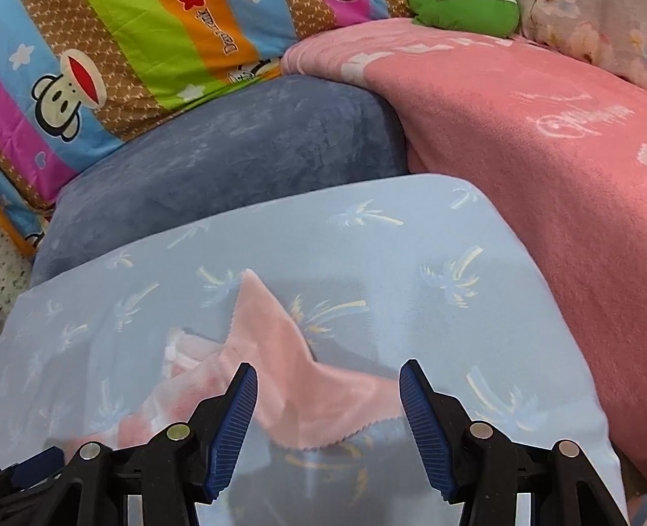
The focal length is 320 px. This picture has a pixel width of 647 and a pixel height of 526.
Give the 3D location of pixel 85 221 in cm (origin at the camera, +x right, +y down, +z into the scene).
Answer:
(-38.1, -7.8, 40.1)

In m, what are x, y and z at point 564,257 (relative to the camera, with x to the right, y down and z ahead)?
(0.247, -0.012, 0.256)

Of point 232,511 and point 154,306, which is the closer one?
point 232,511

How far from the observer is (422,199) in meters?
0.251

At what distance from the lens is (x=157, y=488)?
50 millimetres

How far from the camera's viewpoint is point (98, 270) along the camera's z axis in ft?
0.955

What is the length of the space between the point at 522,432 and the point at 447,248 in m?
0.132

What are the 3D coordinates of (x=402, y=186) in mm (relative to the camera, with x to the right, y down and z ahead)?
(69, -68, 269)

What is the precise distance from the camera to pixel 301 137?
0.475 m

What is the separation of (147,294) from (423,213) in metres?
0.237

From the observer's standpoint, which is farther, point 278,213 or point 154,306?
point 278,213

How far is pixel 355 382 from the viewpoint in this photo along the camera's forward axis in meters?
0.140

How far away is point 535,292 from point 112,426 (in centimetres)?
30.1

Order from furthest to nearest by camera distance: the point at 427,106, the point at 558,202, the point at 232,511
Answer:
the point at 427,106, the point at 558,202, the point at 232,511

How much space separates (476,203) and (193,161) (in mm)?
404

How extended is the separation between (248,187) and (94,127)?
49.1cm

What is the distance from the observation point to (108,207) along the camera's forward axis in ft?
1.340

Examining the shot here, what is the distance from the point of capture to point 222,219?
0.288m

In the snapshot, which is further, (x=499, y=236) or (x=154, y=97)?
(x=154, y=97)

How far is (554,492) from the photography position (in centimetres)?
4.5

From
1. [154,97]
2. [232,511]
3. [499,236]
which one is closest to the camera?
[232,511]

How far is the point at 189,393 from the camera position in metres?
0.154

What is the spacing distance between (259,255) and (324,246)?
5.1cm
